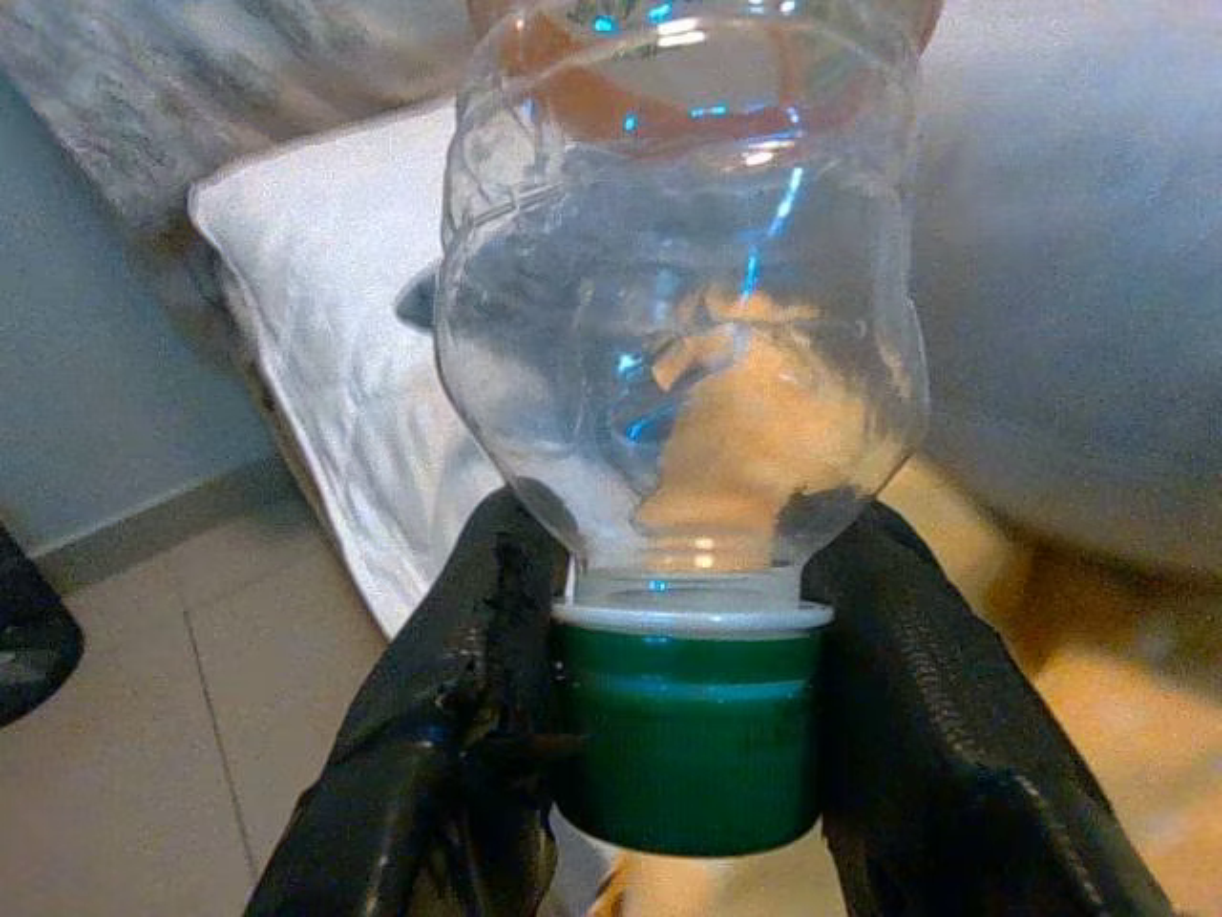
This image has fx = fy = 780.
the green cap physical width (meters) = 0.021
the green cap camera depth (meters) = 0.066
